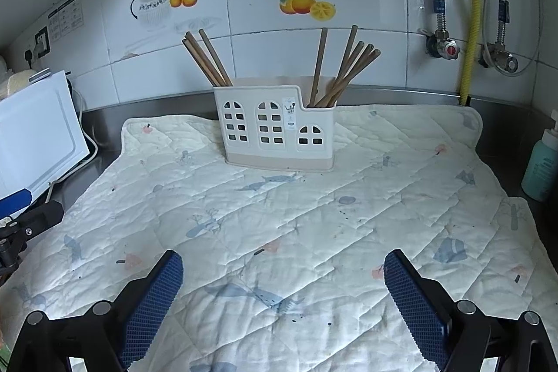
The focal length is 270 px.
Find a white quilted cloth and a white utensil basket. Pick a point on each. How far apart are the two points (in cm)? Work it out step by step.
White quilted cloth: at (283, 340), depth ≈ 20.3 cm
White utensil basket: at (268, 126), depth ≈ 40.9 cm
Difference in the image plane ≈ 22.3 cm
Depth difference = 40.9 - 20.3 = 20.6 cm
Distance = sqrt(difference in the image plane^2 + depth difference^2) = sqrt(22.3^2 + 20.6^2) = 30.4 cm
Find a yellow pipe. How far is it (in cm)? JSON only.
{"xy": [474, 47], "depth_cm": 35.2}
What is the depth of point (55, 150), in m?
0.47
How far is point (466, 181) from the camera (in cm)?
36.6
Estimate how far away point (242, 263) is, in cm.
28.3
